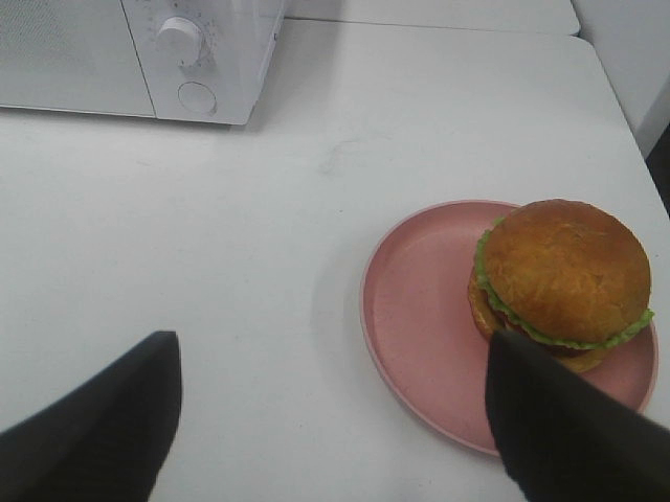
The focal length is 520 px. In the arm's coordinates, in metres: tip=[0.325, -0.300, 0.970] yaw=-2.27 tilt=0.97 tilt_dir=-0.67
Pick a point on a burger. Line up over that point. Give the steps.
Burger: pixel (560, 277)
Where the gripper would land: below the picture
Offset right in the picture: about 0.129 m
Offset up in the picture: about 0.109 m
Picture right, in the arm's axes = (cos(yaw), sin(yaw)) = (cos(-2.27), sin(-2.27)) = (-0.644, -0.765)
Picture up, in the arm's axes = (-sin(yaw), cos(yaw)) = (0.765, -0.644)
Move = offset right * picture right + offset up * picture up = 0.129 * (-0.644, -0.765) + 0.109 * (0.765, -0.644) = (0.000, -0.169) m
New position = tip + move = (0.325, -0.300) + (0.000, -0.169) = (0.325, -0.469) m
Distance to move = sqrt(0.000^2 + (-0.169)^2) = 0.169 m
Lined up already (within 0.02 m)? 0.169 >= 0.02, so no
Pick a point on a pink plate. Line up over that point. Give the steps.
Pink plate: pixel (419, 314)
Where the gripper would land: below the picture
Offset right in the picture: about 0.059 m
Offset up in the picture: about 0.129 m
Picture right, in the arm's axes = (cos(yaw), sin(yaw)) = (cos(-2.27), sin(-2.27)) = (-0.644, -0.765)
Picture up, in the arm's axes = (-sin(yaw), cos(yaw)) = (0.765, -0.644)
Move = offset right * picture right + offset up * picture up = 0.059 * (-0.644, -0.765) + 0.129 * (0.765, -0.644) = (0.061, -0.128) m
New position = tip + move = (0.325, -0.300) + (0.061, -0.128) = (0.386, -0.428) m
Distance to move = sqrt(0.061^2 + (-0.128)^2) = 0.142 m
Lined up already (within 0.02 m)? 0.142 >= 0.02, so no
